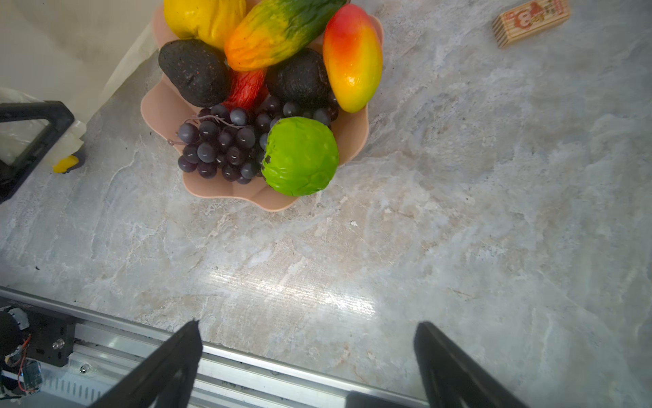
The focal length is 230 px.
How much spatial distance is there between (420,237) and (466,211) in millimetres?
57

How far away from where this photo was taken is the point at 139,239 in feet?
1.075

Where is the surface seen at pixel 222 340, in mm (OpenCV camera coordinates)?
(-117, 174, 312)

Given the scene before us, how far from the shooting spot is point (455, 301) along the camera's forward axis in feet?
0.875

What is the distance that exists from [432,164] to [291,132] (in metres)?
0.182

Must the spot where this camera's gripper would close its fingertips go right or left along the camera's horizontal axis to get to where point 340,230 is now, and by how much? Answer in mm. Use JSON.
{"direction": "right", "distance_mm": 40}

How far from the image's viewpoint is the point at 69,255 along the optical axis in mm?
347

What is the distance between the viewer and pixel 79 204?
1.122ft

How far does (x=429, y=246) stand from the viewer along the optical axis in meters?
0.270

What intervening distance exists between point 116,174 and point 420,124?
41.6 cm

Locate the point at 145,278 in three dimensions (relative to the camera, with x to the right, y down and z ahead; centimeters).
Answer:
(-23.4, 9.9, 32.7)

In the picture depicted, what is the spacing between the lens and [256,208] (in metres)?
0.300

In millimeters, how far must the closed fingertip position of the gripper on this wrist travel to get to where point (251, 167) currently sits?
174

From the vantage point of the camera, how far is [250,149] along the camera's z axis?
0.234 metres

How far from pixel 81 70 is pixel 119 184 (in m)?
0.171

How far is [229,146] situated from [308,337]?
0.238 m

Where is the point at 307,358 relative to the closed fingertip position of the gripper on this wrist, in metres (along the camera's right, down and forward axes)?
(0.000, 0.137, 0.201)

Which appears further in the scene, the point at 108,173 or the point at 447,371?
the point at 108,173

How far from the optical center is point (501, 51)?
25.4cm

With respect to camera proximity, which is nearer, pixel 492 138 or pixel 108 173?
pixel 492 138

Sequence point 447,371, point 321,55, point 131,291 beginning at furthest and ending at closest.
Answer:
point 131,291 → point 321,55 → point 447,371

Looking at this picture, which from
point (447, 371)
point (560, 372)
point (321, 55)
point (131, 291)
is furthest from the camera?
point (131, 291)

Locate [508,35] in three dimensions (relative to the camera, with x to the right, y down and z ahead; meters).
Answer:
(0.211, -0.166, 0.240)

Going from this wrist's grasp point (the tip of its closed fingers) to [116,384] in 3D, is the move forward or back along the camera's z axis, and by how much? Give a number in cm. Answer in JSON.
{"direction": "back", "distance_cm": 3.1}

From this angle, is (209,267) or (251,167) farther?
(209,267)

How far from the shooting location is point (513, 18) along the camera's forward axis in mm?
239

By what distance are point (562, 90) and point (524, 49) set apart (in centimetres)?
5.8
